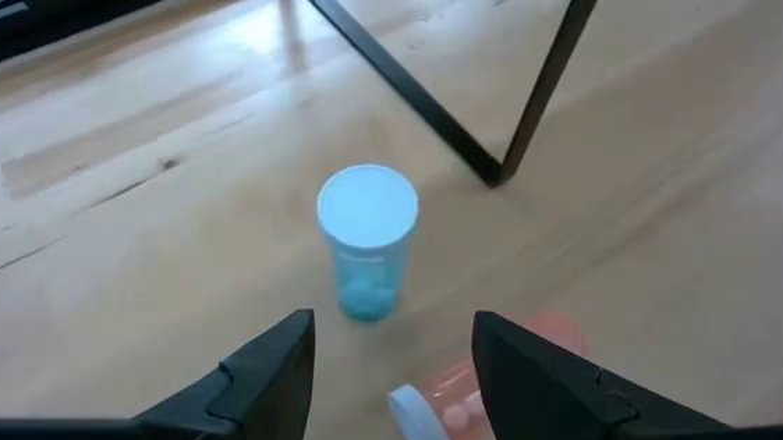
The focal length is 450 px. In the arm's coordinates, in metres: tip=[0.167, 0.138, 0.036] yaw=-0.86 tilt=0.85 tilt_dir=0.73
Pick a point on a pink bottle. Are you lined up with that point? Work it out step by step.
Pink bottle: pixel (471, 410)
Going straight down, the gripper lands at: (393, 383)
Offset right in the picture ≈ 0.026 m
Offset up in the picture ≈ -0.009 m
Picture right, in the arm's axes = (cos(yaw), sin(yaw)) = (cos(-0.86), sin(-0.86)) = (0.652, -0.758)
Picture up, in the arm's axes = (-sin(yaw), cos(yaw)) = (0.758, 0.652)
Move = offset right · picture right + offset up · picture up = 0.026 · (0.652, -0.758) + (-0.009) · (0.758, 0.652) = (0.010, -0.026) m
New position = tip + move = (0.167, 0.138) + (0.010, -0.026) = (0.177, 0.112) m
Length of the move = √(0.010² + (-0.026)²) = 0.028 m
Lined up (within 0.02 m)? 0.028 ≥ 0.02, so no
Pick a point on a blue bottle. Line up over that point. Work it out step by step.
Blue bottle: pixel (368, 258)
Going straight down, the gripper lands at: (393, 383)
Offset right in the picture ≈ -0.009 m
Offset up in the picture ≈ 0.019 m
Picture right, in the arm's axes = (cos(yaw), sin(yaw)) = (cos(-0.86), sin(-0.86)) = (0.652, -0.758)
Picture up, in the arm's axes = (-sin(yaw), cos(yaw)) = (0.758, 0.652)
Move = offset right · picture right + offset up · picture up = -0.009 · (0.652, -0.758) + 0.019 · (0.758, 0.652) = (0.009, 0.019) m
New position = tip + move = (0.167, 0.138) + (0.009, 0.019) = (0.176, 0.157) m
Length of the move = √(0.009² + 0.019²) = 0.021 m
Already lined up (within 0.02 m)? 0.021 ≥ 0.02, so no
